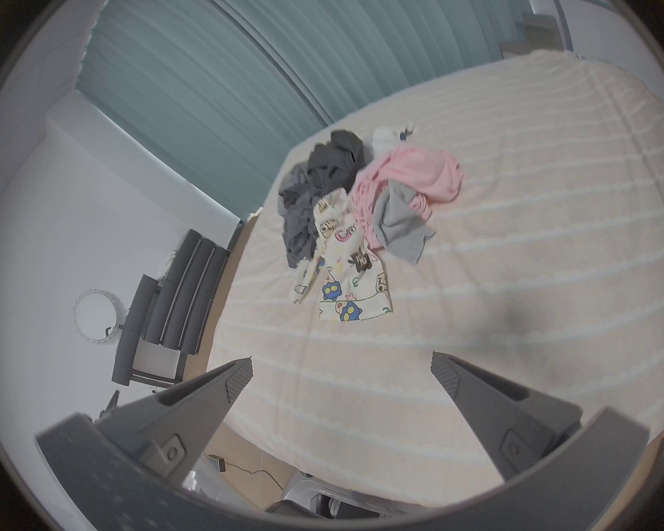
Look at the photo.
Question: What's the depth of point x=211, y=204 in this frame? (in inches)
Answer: roughly 77.9 in

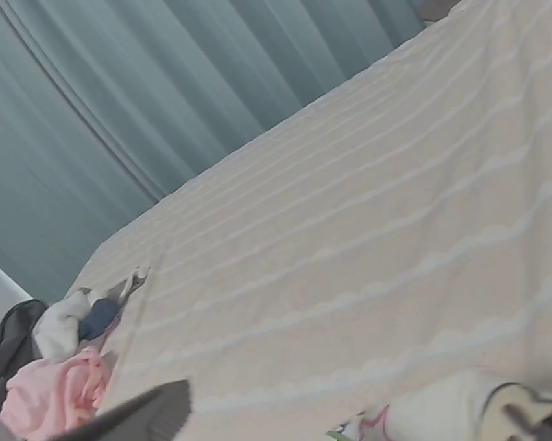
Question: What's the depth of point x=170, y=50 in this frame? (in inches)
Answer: roughly 48.0 in

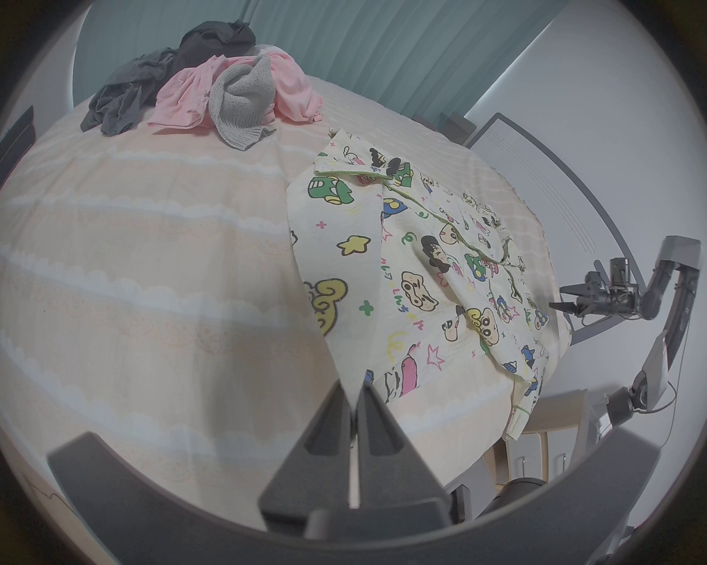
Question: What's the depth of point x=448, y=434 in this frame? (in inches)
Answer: roughly 5.1 in

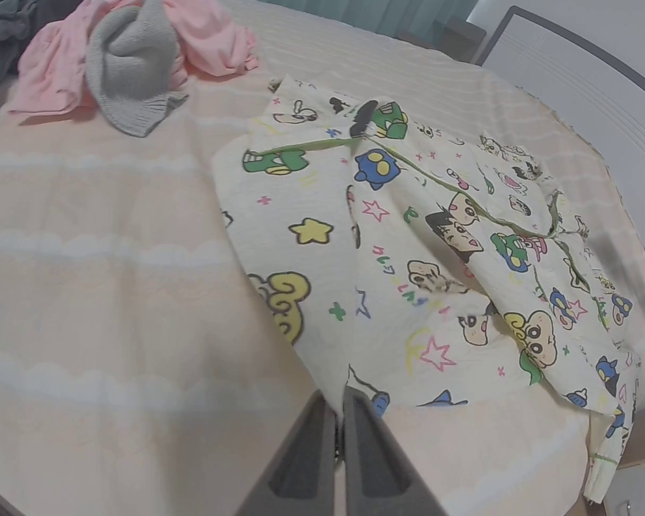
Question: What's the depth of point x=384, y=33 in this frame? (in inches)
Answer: roughly 49.4 in

